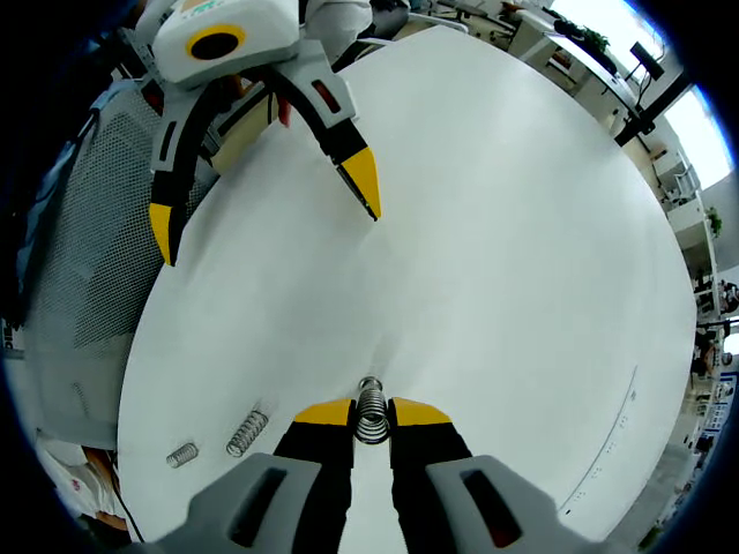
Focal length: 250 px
<question>Give an estimate of the distance between the spot at pixel (425, 171) and the spring at pixel (371, 411). Use meters. Leave out the unit.</question>
<answer>0.190</answer>
<question>The spot at pixel (185, 369) or the spring at pixel (371, 411): which one is farther away from the camera?</question>
<answer>spot at pixel (185, 369)</answer>
<question>Estimate depth: the spot at pixel (471, 433). Use meters. Leave out the unit.</question>
<answer>0.163</answer>
<question>distance from camera to the spot at pixel (516, 281)? Use meters. Leave out the unit.</question>
<answer>0.184</answer>
<question>I need to know: is the spot at pixel (425, 171) over 0.28 m from the camera? Reply YES or NO.</question>
<answer>NO</answer>
